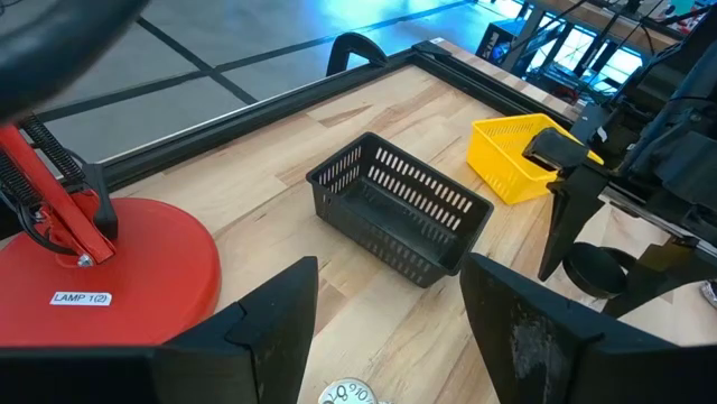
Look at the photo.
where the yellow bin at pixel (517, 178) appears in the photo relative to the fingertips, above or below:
Above.
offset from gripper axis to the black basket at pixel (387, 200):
Right: 0.018 metres and down: 0.077 metres.
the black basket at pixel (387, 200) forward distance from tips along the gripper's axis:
0.286 metres.
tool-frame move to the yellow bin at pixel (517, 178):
Right: 0.170 metres, down: 0.059 metres and forward: 0.310 metres.
